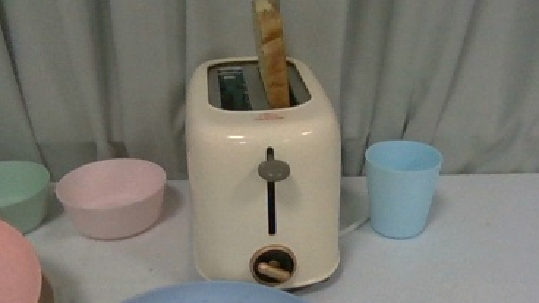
To grasp the toaster near 264,166, the gripper must open about 12 cm.
The longest measurement of the toaster near 264,166 is around 19 cm.
